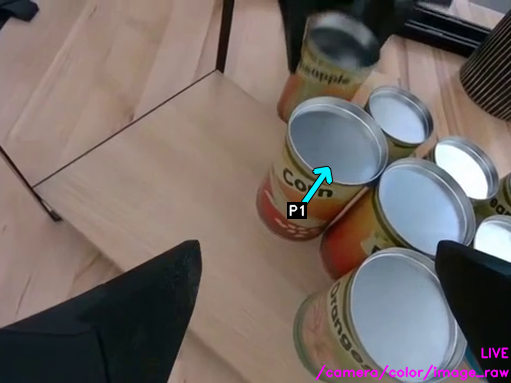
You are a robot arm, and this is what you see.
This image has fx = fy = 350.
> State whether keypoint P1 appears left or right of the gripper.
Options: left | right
right
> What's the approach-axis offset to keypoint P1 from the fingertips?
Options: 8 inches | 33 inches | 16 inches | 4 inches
4 inches
